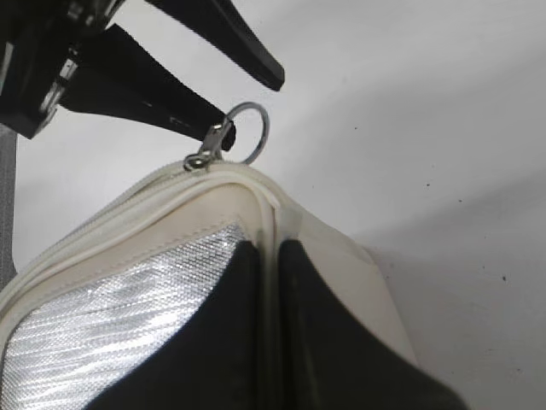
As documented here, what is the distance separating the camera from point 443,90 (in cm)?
22.1

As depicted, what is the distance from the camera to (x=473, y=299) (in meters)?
0.18

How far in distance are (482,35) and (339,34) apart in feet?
0.27

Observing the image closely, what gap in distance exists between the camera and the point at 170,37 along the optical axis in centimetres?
35.7

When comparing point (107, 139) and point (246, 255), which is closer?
point (246, 255)

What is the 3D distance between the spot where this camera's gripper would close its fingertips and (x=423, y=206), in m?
0.11

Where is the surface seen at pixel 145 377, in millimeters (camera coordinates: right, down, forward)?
(-19, 28, 62)

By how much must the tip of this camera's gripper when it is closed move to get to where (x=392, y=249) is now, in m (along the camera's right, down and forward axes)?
(0.059, 0.004, 0.086)

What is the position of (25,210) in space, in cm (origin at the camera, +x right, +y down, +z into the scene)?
(-22.0, 1.8, 37.2)

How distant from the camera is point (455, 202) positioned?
200mm

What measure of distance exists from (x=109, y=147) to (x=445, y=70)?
25.9 centimetres

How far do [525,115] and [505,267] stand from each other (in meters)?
0.07

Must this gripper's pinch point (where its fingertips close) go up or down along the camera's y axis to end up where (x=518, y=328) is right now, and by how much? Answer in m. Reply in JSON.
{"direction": "down", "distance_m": 0.031}

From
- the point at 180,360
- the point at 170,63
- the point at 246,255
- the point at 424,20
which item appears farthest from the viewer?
the point at 170,63

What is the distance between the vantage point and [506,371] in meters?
0.17

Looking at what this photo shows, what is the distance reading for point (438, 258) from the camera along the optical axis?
0.20 meters

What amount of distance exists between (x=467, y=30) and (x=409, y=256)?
0.12 m

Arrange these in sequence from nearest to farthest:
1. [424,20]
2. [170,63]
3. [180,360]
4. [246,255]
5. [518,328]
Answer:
1. [180,360]
2. [246,255]
3. [518,328]
4. [424,20]
5. [170,63]

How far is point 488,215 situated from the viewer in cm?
19.1

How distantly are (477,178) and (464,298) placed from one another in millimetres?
56

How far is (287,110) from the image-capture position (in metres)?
0.27

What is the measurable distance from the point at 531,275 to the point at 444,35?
13.3 cm

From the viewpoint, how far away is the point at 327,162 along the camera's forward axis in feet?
0.79

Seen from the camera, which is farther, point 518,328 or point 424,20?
point 424,20

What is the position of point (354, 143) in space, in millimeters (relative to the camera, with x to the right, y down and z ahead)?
(45, -26, 237)

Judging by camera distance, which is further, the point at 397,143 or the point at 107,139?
the point at 107,139

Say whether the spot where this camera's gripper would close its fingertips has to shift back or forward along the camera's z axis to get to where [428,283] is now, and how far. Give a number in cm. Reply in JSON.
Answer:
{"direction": "forward", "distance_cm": 7.3}
